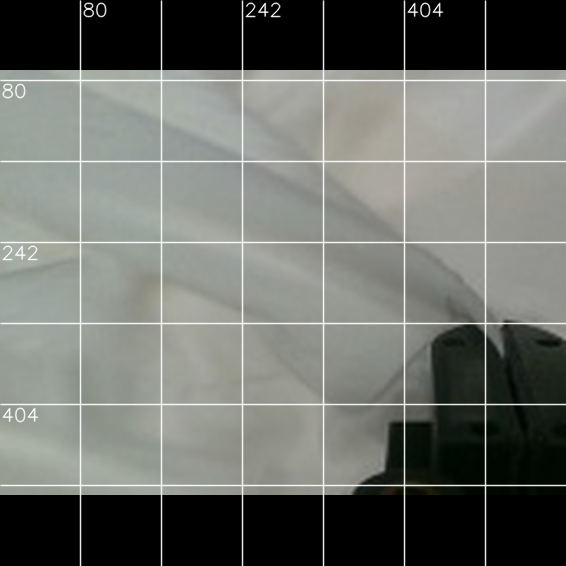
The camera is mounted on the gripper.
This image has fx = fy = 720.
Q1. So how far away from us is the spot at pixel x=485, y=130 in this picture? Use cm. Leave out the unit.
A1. 21.5

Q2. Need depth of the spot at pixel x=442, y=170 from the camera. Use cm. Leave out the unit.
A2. 21.0

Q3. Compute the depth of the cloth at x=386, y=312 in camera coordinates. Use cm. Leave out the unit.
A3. 17.2

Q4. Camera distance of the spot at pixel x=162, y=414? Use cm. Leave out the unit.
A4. 17.6

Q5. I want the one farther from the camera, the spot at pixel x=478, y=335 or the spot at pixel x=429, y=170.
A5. spot at pixel x=429, y=170

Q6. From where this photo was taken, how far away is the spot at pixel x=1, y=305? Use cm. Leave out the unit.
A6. 19.5

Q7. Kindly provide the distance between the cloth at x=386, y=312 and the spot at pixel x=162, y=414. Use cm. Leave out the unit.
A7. 5.8

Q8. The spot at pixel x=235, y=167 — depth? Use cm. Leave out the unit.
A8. 19.8

